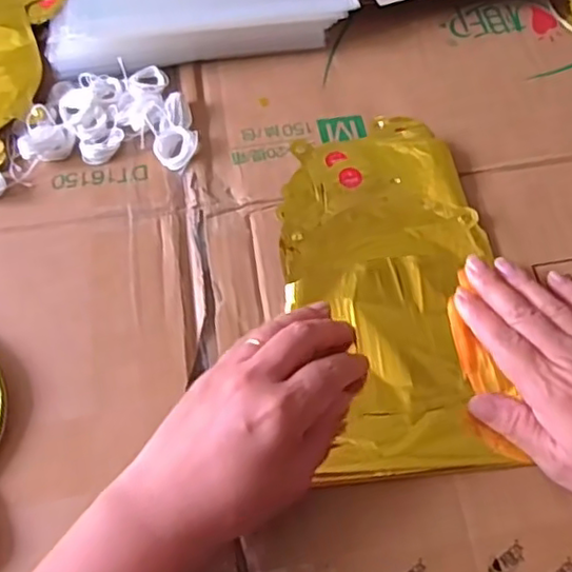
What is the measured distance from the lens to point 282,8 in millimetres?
495

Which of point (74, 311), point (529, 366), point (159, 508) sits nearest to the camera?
point (159, 508)

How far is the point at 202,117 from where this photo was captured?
48.7 centimetres

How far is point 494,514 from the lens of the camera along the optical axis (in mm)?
370

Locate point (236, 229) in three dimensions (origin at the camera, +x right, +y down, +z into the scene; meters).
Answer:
(-0.032, -0.039, 0.443)

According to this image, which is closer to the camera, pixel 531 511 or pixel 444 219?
pixel 531 511

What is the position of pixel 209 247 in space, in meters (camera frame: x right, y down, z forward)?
(-0.049, -0.027, 0.438)

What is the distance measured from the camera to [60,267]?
43.5 cm

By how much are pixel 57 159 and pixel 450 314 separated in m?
0.287

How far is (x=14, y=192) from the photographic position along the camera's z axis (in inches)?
18.20

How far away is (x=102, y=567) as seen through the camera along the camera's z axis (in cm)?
30.0

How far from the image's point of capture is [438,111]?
0.491 metres

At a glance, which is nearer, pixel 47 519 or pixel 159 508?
pixel 159 508

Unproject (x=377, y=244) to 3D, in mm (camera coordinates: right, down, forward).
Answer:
(59, -27, 429)

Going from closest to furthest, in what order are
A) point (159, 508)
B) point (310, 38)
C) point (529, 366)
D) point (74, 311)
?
point (159, 508) < point (529, 366) < point (74, 311) < point (310, 38)

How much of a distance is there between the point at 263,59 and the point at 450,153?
16.9cm

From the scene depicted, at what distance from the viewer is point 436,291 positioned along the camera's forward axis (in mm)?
419

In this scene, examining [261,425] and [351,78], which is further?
[351,78]

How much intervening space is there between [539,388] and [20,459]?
28.1 cm

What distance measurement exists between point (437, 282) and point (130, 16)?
0.989 ft

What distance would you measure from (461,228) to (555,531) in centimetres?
18.2

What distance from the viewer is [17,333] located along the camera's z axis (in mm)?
414

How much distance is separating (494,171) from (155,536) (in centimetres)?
31.2
